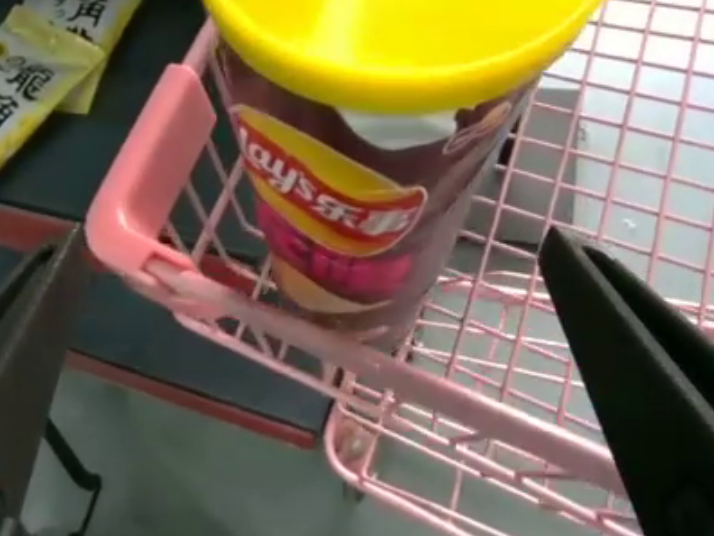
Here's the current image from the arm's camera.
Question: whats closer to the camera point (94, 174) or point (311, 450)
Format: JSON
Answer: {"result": "point (94, 174)"}

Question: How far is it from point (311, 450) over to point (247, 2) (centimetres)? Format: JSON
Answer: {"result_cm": 82.3}

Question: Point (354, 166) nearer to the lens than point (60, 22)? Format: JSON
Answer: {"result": true}

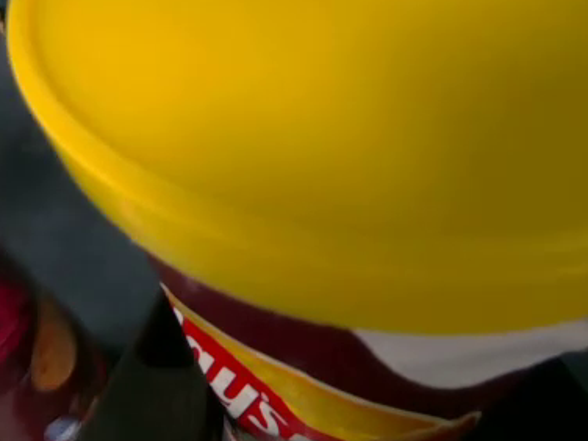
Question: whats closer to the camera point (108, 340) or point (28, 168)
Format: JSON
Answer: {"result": "point (108, 340)"}

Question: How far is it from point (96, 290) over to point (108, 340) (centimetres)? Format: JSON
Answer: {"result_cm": 3.6}

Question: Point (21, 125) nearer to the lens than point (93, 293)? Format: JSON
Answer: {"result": false}

